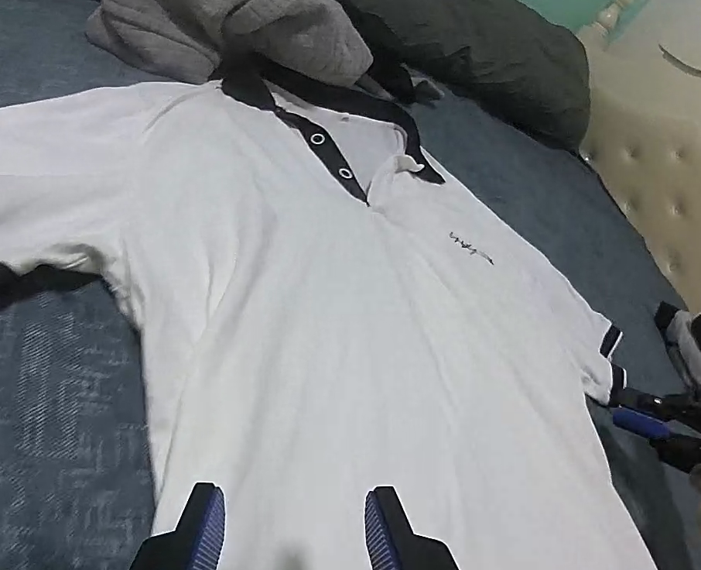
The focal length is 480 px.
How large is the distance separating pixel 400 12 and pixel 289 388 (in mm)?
965

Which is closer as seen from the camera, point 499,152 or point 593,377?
point 593,377

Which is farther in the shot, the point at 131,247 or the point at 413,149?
the point at 413,149

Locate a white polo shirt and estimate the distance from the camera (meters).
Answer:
[307,323], 0.286 meters

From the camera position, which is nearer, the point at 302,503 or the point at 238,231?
the point at 302,503

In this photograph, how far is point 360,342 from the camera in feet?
0.99

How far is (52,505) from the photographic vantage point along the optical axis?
14.9 centimetres

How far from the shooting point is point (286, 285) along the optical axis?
0.975 ft

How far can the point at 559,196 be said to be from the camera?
934 mm

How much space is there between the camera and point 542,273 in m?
0.57

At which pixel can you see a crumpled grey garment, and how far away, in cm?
(213, 13), 41.0 cm

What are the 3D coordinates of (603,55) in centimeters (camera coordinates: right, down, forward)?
(87.3, -81.1, 133.2)

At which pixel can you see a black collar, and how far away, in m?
(259,94), 0.463 m

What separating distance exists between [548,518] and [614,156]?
128.8cm

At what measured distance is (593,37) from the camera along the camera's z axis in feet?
4.44

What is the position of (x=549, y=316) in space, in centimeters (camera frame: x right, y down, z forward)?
(22.5, 2.8, 50.7)

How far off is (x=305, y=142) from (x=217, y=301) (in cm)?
24.6

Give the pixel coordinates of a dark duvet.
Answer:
[446, 21]

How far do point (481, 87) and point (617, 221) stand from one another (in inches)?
19.17

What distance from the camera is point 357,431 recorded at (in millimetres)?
253

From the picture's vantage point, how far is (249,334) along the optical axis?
25.5 cm
